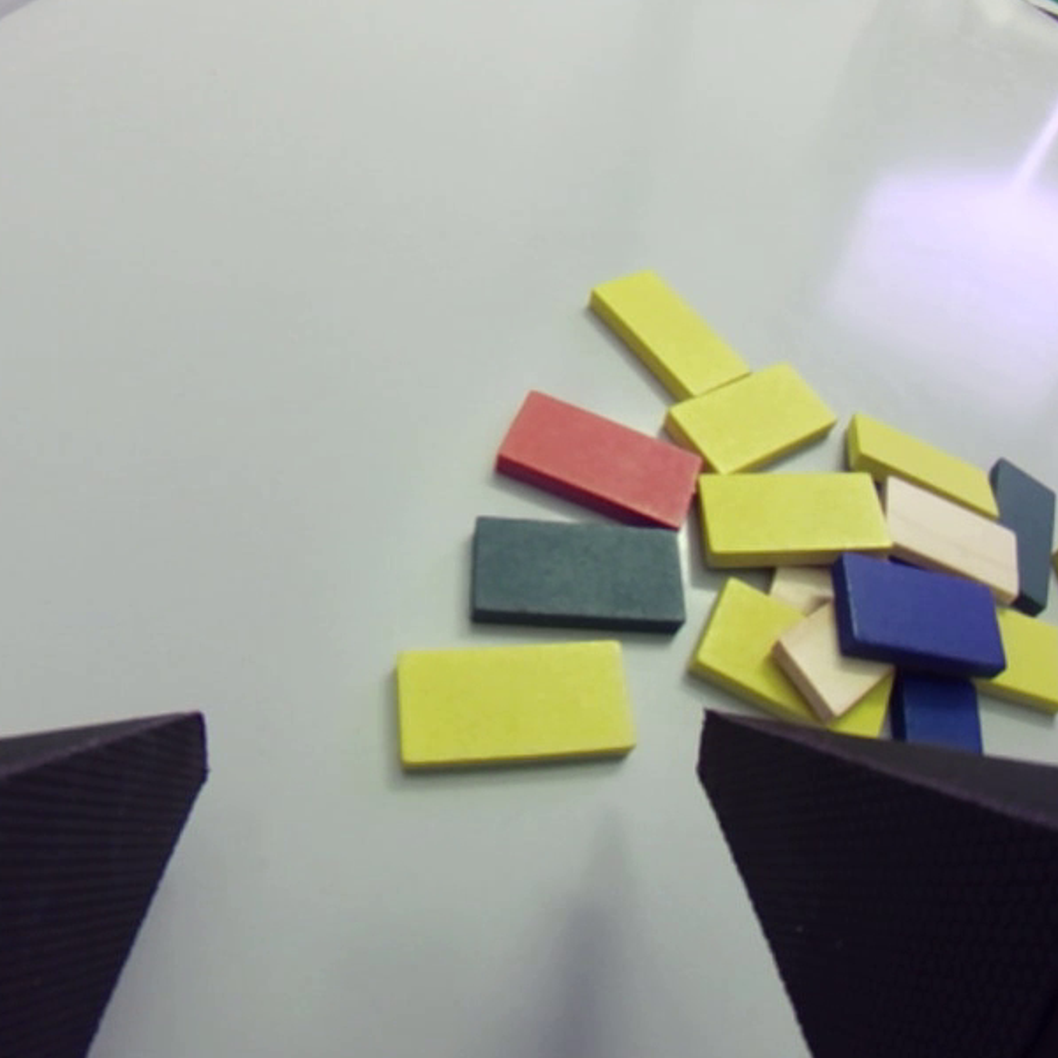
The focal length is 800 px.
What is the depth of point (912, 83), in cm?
32.4
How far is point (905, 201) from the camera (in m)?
0.251
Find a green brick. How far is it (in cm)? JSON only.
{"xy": [579, 573], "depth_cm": 15.4}
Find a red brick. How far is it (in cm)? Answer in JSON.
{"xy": [598, 457], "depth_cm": 16.9}
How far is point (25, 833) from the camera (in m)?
0.063
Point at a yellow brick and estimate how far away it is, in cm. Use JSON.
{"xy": [515, 700], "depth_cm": 14.0}
